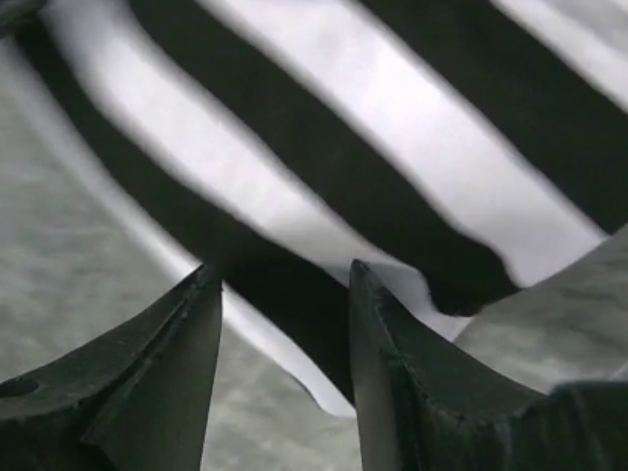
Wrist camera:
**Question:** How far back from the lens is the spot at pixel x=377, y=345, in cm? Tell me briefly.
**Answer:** Seen from the camera, the spot at pixel x=377, y=345 lies at a depth of 9.6 centimeters.

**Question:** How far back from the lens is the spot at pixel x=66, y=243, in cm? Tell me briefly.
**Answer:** Seen from the camera, the spot at pixel x=66, y=243 lies at a depth of 25.9 centimeters.

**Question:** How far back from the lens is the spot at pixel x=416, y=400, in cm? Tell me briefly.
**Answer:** Seen from the camera, the spot at pixel x=416, y=400 lies at a depth of 7.1 centimeters.

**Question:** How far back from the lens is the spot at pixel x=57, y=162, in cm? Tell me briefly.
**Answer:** Seen from the camera, the spot at pixel x=57, y=162 lies at a depth of 24.4 centimeters.

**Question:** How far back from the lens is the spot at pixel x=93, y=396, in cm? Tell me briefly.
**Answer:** Seen from the camera, the spot at pixel x=93, y=396 lies at a depth of 7.1 centimeters.

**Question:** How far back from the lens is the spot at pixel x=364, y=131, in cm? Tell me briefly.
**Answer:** Seen from the camera, the spot at pixel x=364, y=131 lies at a depth of 14.3 centimeters.

